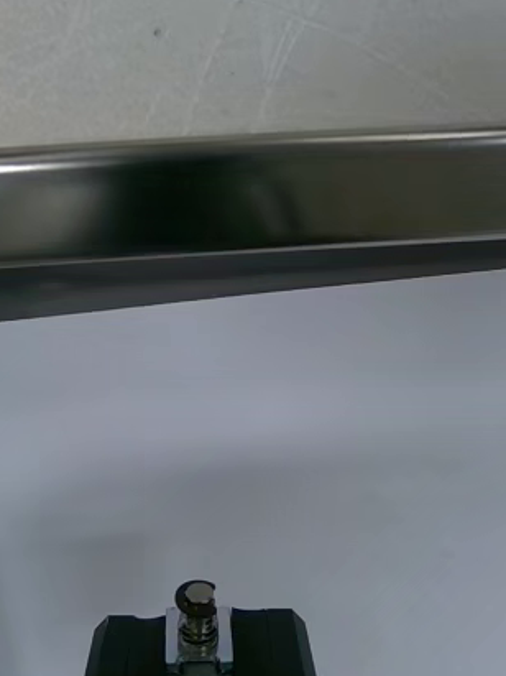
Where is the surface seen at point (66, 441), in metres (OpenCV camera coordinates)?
(-0.032, 0.018, 0.109)

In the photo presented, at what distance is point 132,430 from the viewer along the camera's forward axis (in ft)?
0.362

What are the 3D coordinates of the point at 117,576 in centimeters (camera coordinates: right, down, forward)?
(-2.6, 4.6, 12.4)

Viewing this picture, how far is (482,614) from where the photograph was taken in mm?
145

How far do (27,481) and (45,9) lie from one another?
75mm

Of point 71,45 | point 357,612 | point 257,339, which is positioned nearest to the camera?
point 71,45

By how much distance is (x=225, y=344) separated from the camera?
0.106 meters

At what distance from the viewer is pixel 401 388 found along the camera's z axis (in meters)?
0.116

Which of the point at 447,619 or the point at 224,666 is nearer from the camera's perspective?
the point at 224,666

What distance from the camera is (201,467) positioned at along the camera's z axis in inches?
4.57

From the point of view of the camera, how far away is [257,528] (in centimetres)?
12.4

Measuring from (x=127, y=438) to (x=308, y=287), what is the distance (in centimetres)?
4.0

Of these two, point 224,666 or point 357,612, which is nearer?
point 224,666

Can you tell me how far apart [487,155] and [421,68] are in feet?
0.099

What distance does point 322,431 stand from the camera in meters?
0.117

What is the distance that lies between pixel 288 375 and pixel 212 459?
0.82 inches

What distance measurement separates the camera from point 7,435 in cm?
10.6

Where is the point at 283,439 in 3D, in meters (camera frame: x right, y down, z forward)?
(0.005, 0.018, 0.117)

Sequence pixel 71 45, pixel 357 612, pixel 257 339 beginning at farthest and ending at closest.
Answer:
pixel 357 612 > pixel 257 339 > pixel 71 45

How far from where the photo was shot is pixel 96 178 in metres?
0.066

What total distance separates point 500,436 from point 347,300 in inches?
1.70

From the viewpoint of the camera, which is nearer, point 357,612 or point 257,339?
point 257,339

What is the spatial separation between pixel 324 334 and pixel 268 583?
5.5 cm
